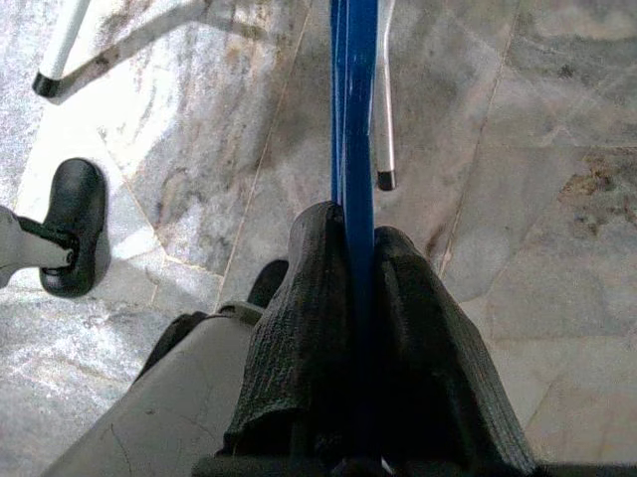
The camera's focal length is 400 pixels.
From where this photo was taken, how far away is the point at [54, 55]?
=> 540 millimeters
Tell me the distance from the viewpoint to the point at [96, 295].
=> 604 millimeters
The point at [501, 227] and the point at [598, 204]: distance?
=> 178 millimeters
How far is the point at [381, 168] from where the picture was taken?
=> 602 millimeters
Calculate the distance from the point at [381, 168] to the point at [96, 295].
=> 472 millimeters
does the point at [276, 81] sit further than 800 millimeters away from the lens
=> No
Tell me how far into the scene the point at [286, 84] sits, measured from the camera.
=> 613 millimeters
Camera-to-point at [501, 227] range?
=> 658 millimeters
